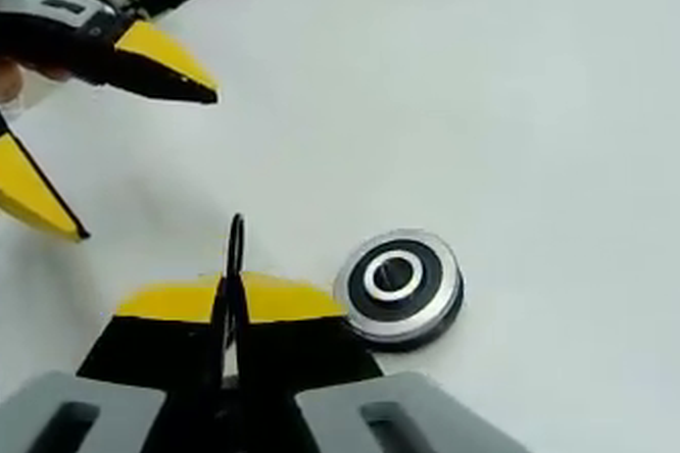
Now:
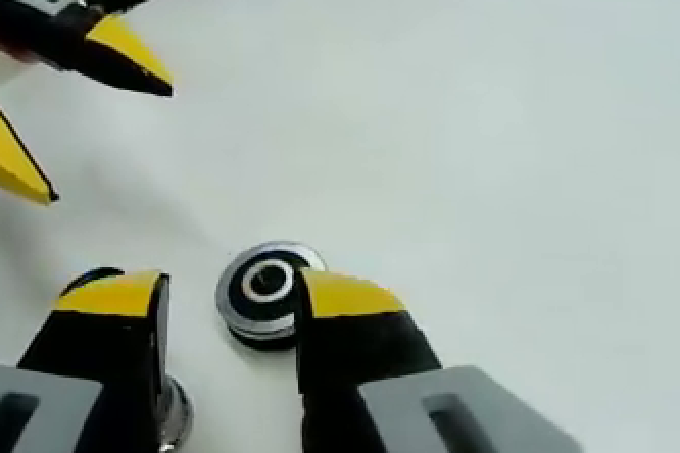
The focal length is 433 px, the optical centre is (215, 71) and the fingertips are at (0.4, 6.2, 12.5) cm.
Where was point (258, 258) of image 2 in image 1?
[378, 250]
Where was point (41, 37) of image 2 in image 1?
[70, 52]
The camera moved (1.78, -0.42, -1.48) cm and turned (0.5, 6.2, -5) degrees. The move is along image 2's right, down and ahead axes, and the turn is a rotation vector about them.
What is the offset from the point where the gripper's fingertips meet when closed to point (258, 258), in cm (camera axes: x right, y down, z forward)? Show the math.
Same point in image 1: (378, 250)
Lens distortion: too large to triangulate
Depth by eye: about 15.0 cm
Right of the camera: about 1.6 cm
Down from the camera: about 6.9 cm
Offset = (right, down, depth) - fingertips = (1.6, 6.9, 15.0) - (0.4, 6.2, 12.5) = (1.2, 0.7, 2.5) cm
Between the fingers? no
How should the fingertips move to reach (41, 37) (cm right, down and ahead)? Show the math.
Same point in image 1: (70, 52)
Lens distortion: too large to triangulate
Depth by eye: about 20.3 cm
Right of the camera: about -8.6 cm
Down from the camera: about -1.7 cm
Offset = (right, down, depth) - fingertips = (-8.6, -1.7, 20.3) - (0.4, 6.2, 12.5) = (-9.0, -7.9, 7.8) cm
Between the fingers? no
